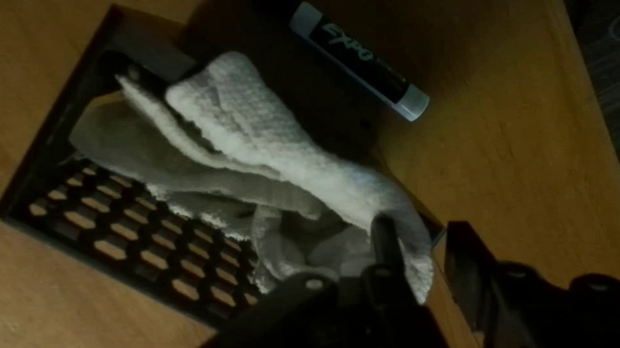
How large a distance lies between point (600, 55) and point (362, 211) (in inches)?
52.07

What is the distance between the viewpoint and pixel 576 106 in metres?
0.31

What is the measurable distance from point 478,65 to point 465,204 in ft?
0.30

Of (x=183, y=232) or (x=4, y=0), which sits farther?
(x=4, y=0)

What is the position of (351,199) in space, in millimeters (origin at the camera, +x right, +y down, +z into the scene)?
(14, 9, 163)

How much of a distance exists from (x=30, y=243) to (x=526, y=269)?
0.29m

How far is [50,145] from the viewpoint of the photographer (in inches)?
6.29

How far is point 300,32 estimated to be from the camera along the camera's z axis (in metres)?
0.27

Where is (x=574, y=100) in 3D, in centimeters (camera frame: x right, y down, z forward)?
(17.4, -4.8, 30.6)

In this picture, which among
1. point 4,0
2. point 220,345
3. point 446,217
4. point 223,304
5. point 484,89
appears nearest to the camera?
point 220,345

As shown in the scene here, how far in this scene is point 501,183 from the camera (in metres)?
0.32

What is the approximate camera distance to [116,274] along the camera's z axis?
0.17 metres

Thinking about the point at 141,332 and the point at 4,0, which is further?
the point at 141,332

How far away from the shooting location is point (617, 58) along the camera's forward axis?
1.22m

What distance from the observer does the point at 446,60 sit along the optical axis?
0.29 m

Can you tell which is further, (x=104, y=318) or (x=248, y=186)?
(x=104, y=318)

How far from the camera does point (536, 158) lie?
1.029ft

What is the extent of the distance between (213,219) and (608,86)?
1335 mm

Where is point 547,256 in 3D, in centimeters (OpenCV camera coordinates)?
(17.1, 6.0, 33.3)

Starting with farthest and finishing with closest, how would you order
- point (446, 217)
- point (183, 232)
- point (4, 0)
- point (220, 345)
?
point (446, 217) → point (4, 0) → point (183, 232) → point (220, 345)

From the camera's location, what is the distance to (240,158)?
0.16 metres

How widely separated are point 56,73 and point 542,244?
0.33 m

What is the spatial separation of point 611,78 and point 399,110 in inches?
48.23
